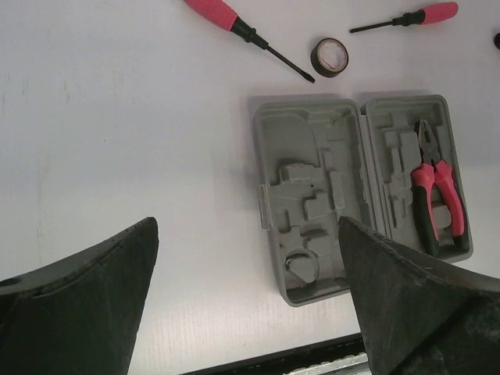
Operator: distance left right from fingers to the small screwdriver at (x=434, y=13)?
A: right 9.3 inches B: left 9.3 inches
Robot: A: right 9.3 inches
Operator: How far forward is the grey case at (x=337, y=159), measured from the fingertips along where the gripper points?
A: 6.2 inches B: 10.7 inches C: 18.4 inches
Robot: A: 6.2 inches
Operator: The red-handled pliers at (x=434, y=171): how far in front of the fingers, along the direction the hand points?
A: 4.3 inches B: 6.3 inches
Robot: B: 6.3 inches
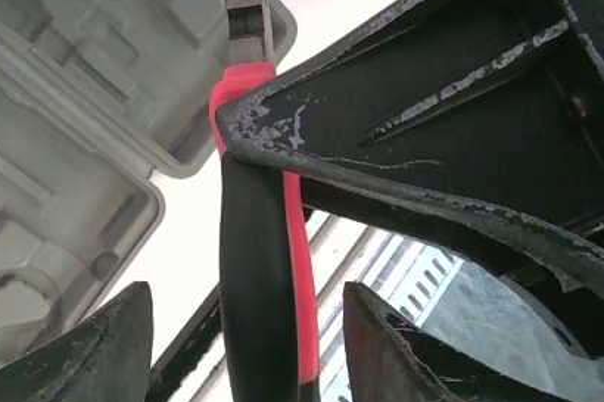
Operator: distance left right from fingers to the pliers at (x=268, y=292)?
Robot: right 0.2 inches
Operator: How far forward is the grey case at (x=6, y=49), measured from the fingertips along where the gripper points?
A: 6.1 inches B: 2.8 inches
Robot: A: 6.1 inches
